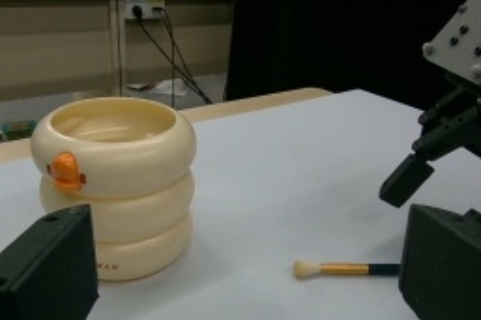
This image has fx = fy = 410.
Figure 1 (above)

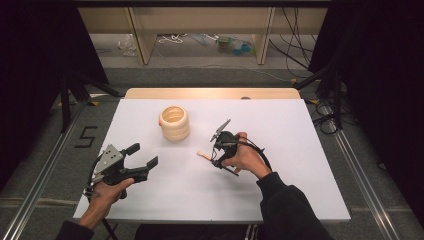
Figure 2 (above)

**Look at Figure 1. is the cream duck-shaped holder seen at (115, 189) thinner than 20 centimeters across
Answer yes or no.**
yes

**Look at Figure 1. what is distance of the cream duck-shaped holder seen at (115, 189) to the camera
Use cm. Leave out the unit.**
22.4

